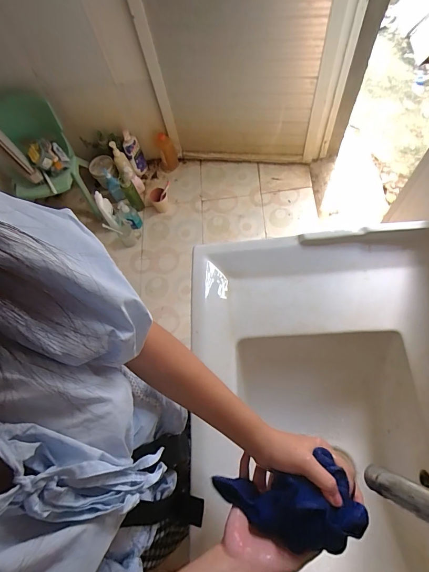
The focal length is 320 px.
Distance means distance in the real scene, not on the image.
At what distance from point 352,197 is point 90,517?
161.2 cm

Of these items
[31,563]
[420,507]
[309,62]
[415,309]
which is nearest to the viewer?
[31,563]

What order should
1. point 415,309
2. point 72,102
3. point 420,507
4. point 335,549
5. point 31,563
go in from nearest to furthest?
point 31,563 → point 420,507 → point 335,549 → point 415,309 → point 72,102

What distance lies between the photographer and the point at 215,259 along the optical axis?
1.968 ft

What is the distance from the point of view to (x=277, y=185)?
1.559m

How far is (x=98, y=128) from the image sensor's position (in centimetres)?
150.2

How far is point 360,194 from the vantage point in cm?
153.0

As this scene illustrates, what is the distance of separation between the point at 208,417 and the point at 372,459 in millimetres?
347

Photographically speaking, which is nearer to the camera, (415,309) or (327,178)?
(415,309)

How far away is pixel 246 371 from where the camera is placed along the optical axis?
0.563 meters

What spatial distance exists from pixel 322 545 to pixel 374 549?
0.259 m

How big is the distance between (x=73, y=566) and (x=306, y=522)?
0.245m

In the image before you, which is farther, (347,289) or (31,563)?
(347,289)

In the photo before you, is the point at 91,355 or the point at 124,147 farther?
the point at 124,147

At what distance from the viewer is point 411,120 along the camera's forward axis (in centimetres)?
164.6

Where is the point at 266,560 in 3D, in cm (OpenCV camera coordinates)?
(5.5, 29.3, 34.3)

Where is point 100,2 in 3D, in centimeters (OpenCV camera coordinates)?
(-38.5, -95.3, 108.2)

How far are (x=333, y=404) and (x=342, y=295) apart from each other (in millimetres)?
193

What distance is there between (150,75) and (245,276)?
1.118m

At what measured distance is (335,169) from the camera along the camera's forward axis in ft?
5.306

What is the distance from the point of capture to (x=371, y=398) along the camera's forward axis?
0.559 m

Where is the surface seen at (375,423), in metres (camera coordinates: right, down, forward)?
(0.279, 0.238, 0.556)

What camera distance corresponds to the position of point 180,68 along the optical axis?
132.5 cm
